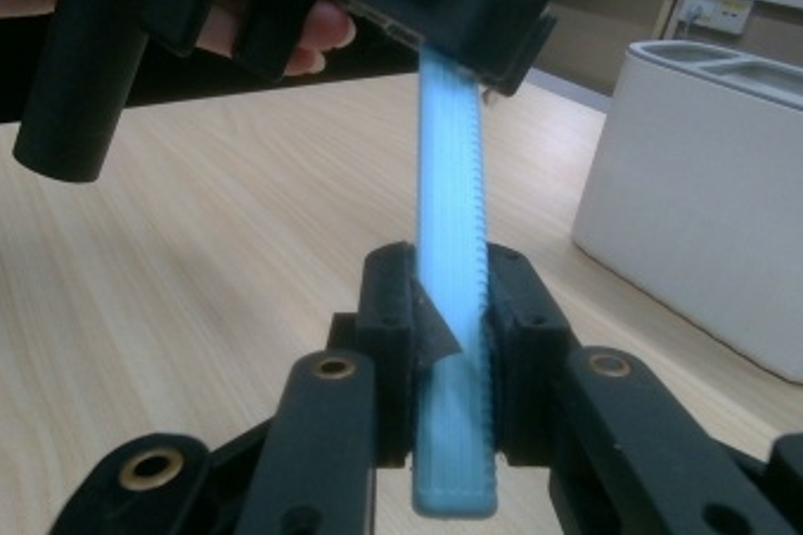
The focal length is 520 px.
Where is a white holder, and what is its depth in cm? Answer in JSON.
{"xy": [747, 204], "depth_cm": 21.7}
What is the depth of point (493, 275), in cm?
8.8
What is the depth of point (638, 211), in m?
0.260
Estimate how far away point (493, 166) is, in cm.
38.4
